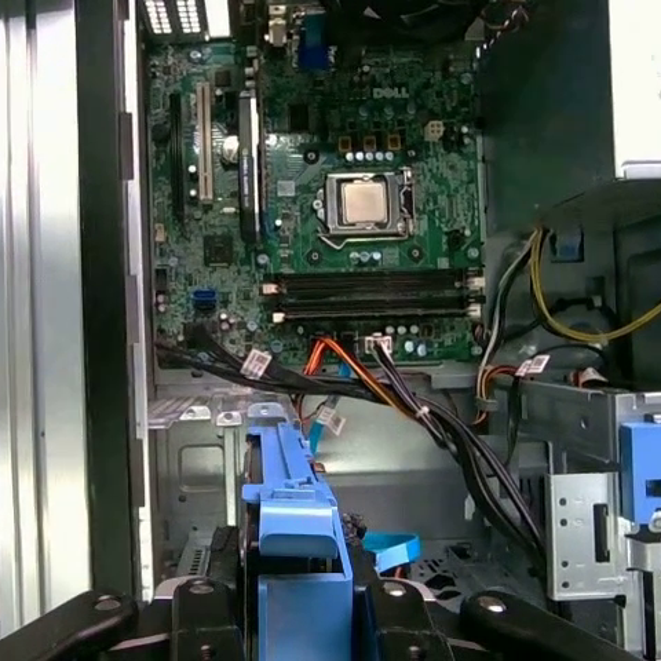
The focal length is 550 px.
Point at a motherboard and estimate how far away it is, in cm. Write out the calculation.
Pixel: (317, 207)
Opposite edges: (152, 196), (478, 188)
Size in pixels = √((478 - 152)² + (196 - 188)²) = 326 px
Physical size ≈ 24.4 cm
Distance from the camera = focal length · physical size / size in pixels = 550 · 24.4 / 326 = 41.2 cm
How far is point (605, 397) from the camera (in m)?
0.269
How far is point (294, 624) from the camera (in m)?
0.113
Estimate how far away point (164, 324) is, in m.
0.402
